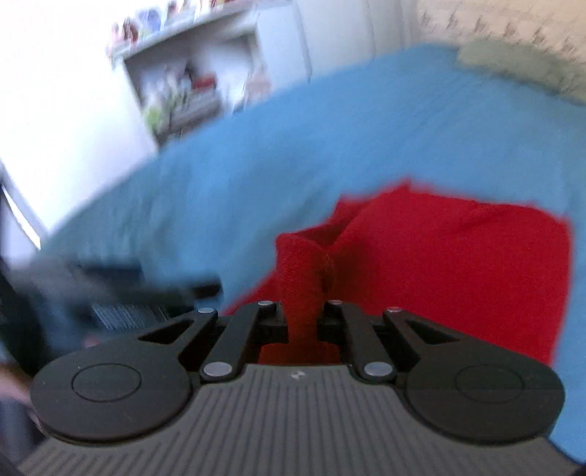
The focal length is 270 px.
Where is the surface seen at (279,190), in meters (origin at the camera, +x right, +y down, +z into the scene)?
(-0.024, -0.055, 0.356)

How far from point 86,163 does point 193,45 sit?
26.85 inches

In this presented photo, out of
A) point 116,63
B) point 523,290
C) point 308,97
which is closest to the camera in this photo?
point 523,290

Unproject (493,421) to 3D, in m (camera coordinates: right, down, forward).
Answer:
(0.038, 0.037, 0.033)

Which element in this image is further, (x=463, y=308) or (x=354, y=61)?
(x=354, y=61)

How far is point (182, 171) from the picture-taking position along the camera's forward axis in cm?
45.6

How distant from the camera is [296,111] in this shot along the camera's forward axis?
1.851ft

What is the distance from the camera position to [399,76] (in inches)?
28.10

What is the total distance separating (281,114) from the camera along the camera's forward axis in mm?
569

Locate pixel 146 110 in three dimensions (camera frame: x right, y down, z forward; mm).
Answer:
(-590, -473, 867)

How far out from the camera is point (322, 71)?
969mm

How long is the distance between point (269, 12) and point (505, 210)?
909 mm

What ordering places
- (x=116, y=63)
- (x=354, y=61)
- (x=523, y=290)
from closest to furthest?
(x=523, y=290), (x=116, y=63), (x=354, y=61)

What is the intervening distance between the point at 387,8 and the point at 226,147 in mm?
1365

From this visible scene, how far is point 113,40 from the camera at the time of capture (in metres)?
0.71

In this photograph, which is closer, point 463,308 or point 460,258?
point 463,308

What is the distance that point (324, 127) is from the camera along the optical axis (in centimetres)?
48.5

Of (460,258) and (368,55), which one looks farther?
(368,55)

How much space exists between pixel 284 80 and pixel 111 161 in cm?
80.9

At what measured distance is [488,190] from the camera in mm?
275

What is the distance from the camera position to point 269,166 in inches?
16.21

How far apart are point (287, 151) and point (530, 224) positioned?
370 mm

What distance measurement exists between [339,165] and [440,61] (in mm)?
951
